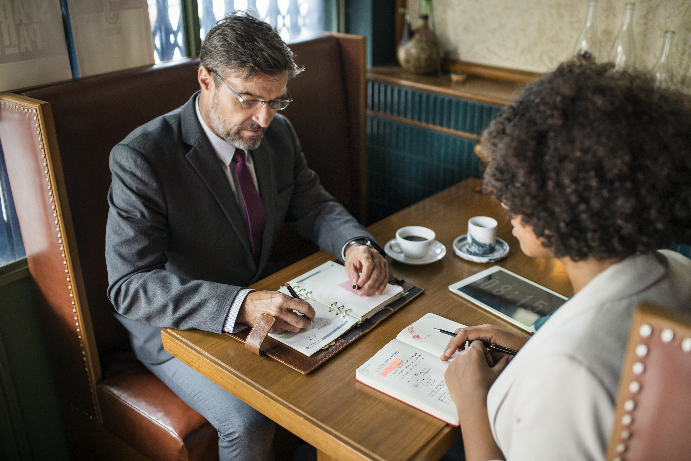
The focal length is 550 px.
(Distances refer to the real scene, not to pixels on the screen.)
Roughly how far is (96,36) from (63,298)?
847 mm

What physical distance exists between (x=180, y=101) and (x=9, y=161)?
55cm

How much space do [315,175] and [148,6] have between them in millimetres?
840

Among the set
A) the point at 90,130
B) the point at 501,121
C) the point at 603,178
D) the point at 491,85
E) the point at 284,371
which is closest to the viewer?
the point at 603,178

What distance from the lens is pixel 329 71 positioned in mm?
2371

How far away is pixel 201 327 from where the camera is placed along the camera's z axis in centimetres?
131

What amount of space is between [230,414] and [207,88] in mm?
914

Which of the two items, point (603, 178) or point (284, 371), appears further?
point (284, 371)

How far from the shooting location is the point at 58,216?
1.51m

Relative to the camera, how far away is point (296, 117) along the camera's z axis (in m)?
2.25

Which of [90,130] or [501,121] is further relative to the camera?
[90,130]

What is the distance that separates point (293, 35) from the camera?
8.64 ft

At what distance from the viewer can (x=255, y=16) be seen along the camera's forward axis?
5.51ft

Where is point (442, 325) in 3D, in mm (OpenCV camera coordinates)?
(229, 225, 1311)

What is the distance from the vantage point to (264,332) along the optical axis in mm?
1218

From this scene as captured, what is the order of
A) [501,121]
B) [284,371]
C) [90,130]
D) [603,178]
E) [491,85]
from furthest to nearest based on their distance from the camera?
[491,85]
[90,130]
[284,371]
[501,121]
[603,178]

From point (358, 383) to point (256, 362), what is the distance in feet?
0.76

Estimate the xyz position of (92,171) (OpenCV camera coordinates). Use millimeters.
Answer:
(-746, -173, 1631)

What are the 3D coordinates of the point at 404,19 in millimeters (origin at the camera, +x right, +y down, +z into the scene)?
(317, -1127, 2953)

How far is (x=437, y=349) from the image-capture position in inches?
47.9

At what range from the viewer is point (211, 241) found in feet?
5.36

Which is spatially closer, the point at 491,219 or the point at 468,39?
the point at 491,219

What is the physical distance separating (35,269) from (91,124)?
0.48 m
